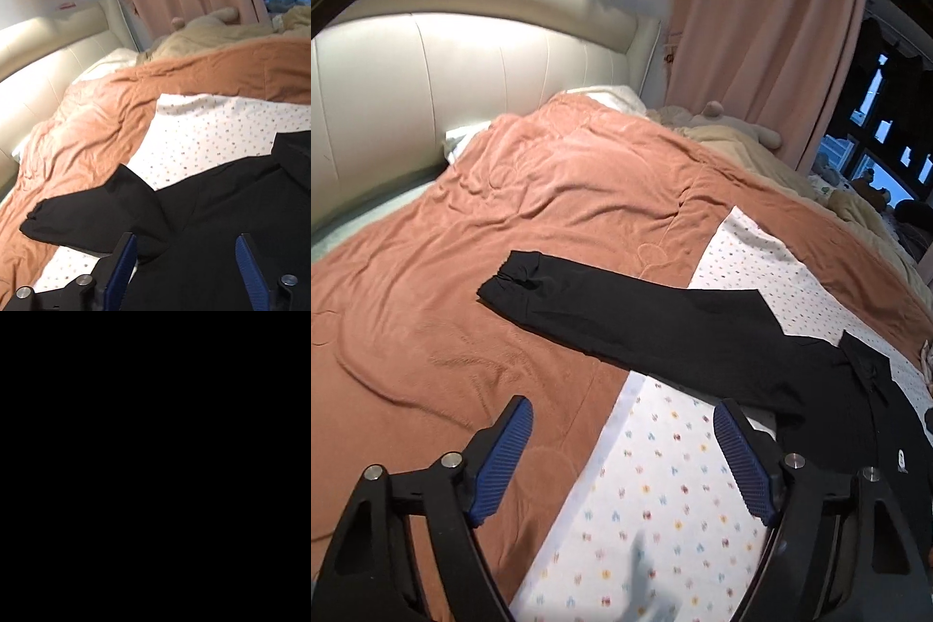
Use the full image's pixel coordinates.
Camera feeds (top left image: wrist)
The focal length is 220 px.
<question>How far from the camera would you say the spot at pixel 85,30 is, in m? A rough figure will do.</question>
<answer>Estimated at 1.21 metres.</answer>
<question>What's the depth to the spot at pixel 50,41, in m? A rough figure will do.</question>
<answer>I'd say 1.01 metres.</answer>
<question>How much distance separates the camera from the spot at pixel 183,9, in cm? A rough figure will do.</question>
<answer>The depth is 123 centimetres.</answer>
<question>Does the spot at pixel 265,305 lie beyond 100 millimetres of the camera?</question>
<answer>no</answer>
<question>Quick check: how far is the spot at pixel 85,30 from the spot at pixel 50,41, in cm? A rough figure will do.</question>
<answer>About 29 centimetres apart.</answer>
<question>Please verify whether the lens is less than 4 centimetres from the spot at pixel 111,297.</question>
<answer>no</answer>
